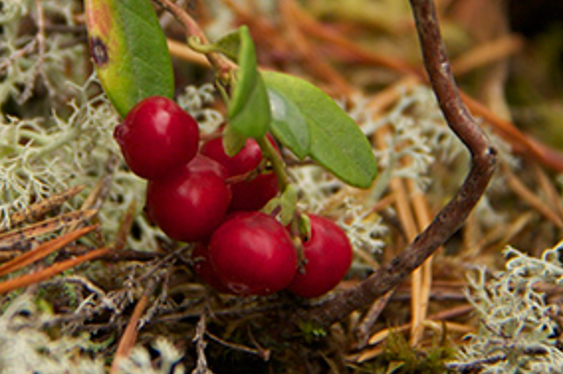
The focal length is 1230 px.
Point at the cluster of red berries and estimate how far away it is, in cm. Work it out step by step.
Pixel: (226, 206)
Endpoints: (123, 119), (326, 291)
Apparent size = sqrt((326 - 123)^2 + (291 - 119)^2) = 266 px
Real size: about 2.6 cm
Distance = focal length * real size / apparent size = 1230 * 2.6 / 266 = 12.0 cm
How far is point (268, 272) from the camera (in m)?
0.116
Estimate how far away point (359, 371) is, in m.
0.135
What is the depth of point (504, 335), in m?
0.132
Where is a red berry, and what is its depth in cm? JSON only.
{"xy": [189, 200], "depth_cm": 11.9}
